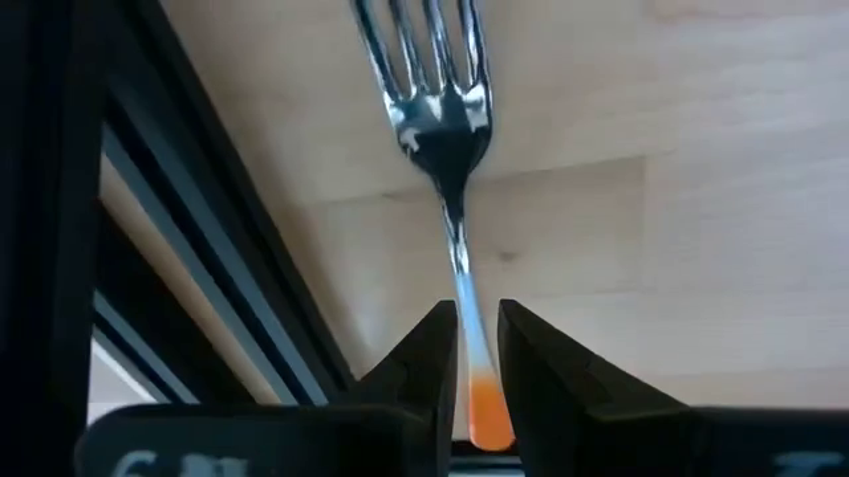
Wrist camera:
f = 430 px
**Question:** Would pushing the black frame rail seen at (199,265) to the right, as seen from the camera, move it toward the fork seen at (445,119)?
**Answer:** Yes

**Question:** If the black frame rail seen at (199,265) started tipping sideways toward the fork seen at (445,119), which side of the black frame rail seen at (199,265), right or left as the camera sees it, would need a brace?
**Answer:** Right

